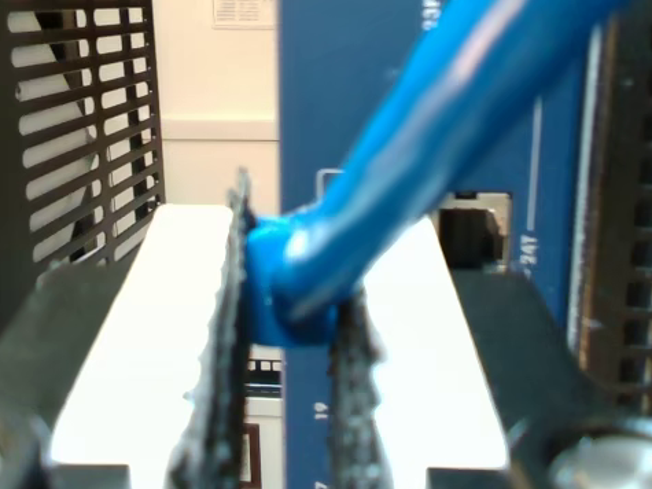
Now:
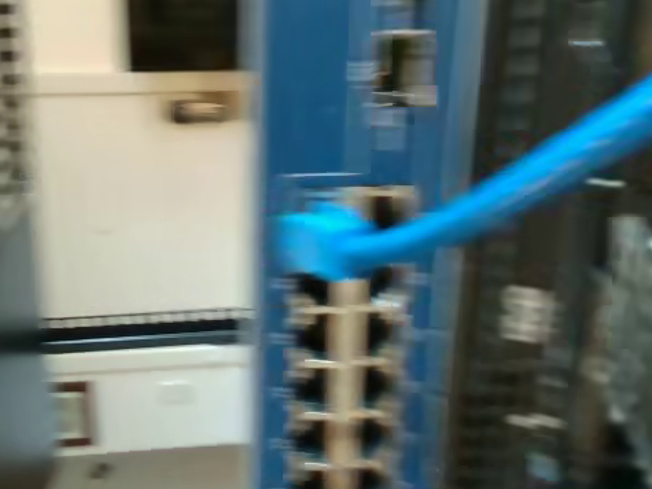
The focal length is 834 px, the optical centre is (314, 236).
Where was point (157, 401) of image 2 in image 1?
hidden
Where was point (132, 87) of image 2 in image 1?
hidden
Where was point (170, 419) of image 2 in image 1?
hidden
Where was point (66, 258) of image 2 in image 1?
hidden
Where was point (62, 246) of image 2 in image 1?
hidden
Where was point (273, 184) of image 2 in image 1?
[294, 171]
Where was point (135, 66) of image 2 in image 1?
hidden
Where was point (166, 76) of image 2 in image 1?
hidden
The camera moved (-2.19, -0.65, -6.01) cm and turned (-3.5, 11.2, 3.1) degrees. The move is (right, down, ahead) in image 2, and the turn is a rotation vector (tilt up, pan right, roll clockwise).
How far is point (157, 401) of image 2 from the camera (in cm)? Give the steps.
Same point in image 1: hidden, so can't triangulate
Depth ≈ 207.6 cm
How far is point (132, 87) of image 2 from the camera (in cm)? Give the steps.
Same point in image 1: hidden, so can't triangulate
Depth ≈ 220.3 cm
